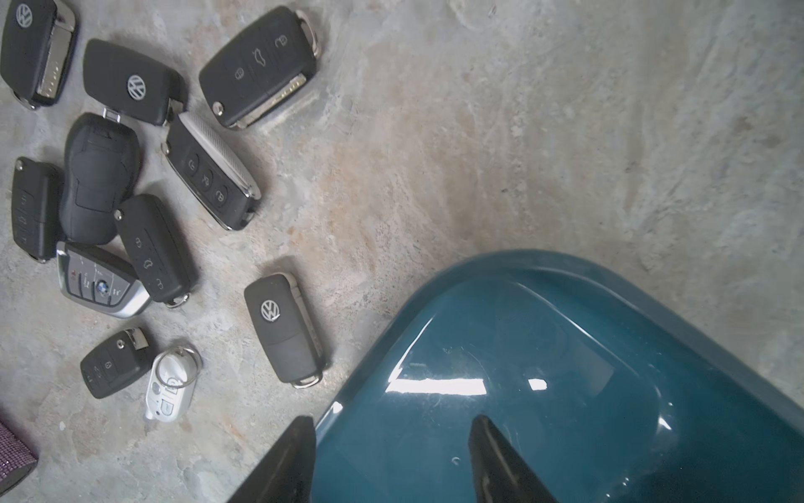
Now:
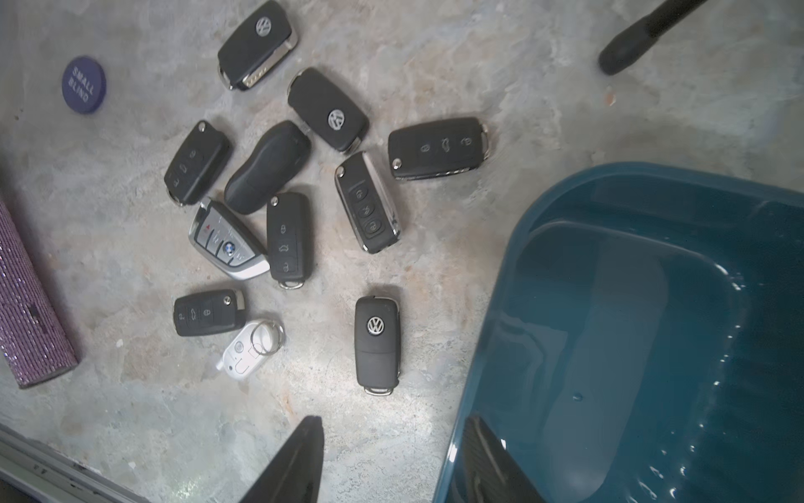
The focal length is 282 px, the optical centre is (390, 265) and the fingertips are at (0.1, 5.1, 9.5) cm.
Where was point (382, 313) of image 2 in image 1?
[271, 293]
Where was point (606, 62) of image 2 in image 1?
out of view
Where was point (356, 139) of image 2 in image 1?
[171, 103]
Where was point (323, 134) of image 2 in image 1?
[131, 113]
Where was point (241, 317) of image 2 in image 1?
[147, 356]
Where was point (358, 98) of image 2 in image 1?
[162, 54]
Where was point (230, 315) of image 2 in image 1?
[130, 358]
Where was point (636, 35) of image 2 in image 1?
out of view
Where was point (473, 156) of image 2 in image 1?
[297, 56]
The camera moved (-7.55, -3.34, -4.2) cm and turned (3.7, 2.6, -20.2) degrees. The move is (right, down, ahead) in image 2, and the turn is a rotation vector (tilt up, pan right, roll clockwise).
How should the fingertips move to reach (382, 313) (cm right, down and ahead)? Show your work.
Match in image 1: (271, 293)
Lens distortion: small
With the camera's turn undone = (271, 293) rotated by (-3.7, -2.6, 20.2) degrees = (250, 266)
Shift in x = 250 - 382 = -132 px
Pixels from centre = 250 - 390 = -140 px
Depth = (focal length * move right - pixels from centre * move ahead) / shift = (282 * (-7.55) - (-140) * (-4.2)) / (-132) = (-2129.1 - 588) / (-132) = -2717.1 / (-132) = 20.6 cm
Right of the camera ~ -0.6 cm
Down from the camera ~ 3.3 cm
From the fingertips = (right, down, depth) - fingertips = (-0.6, 3.3, 20.6) - (0.1, 5.1, 9.5) = (-0.7, -1.8, 11.1) cm
Between the fingers? no
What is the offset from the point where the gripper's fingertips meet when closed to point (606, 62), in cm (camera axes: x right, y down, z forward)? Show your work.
Match in image 1: out of view, so can't triangulate
Estimated depth ~ 17.9 cm
Right of the camera ~ 13.8 cm
Down from the camera ~ -12.1 cm
From the fingertips = (right, down, depth) - fingertips = (13.8, -12.1, 17.9) - (0.1, 5.1, 9.5) = (13.7, -17.2, 8.4) cm
Between the fingers? no
